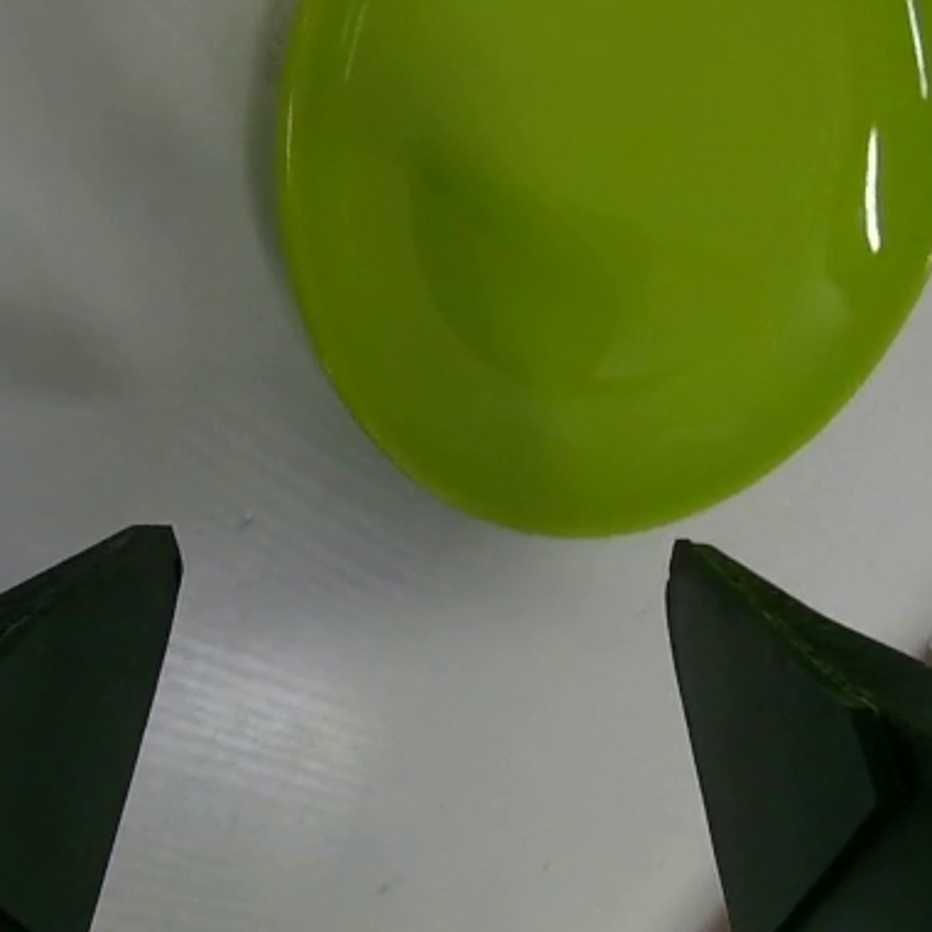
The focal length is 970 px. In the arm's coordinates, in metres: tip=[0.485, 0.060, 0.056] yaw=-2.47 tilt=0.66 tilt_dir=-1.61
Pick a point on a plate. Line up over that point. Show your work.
Plate: pixel (631, 116)
Spot straight below the gripper: (324, 461)
Gap right in the picture ≈ 0.061 m
Gap up in the picture ≈ 0.062 m
Picture right, in the arm's axes = (cos(yaw), sin(yaw)) = (cos(-2.47), sin(-2.47)) = (-0.783, -0.622)
Picture up, in the arm's axes = (-sin(yaw), cos(yaw)) = (0.622, -0.783)
Move = gap right * picture right + gap up * picture up = 0.061 * (-0.783, -0.622) + 0.062 * (0.622, -0.783) = (-0.009, -0.086) m
Target = tip + move = (0.485, 0.060) + (-0.009, -0.086) = (0.476, -0.026) m
Distance to move = sqrt((-0.009)^2 + (-0.086)^2) = 0.086 m
Lined up before moving (within 0.02 m)? 0.086 >= 0.02, so no
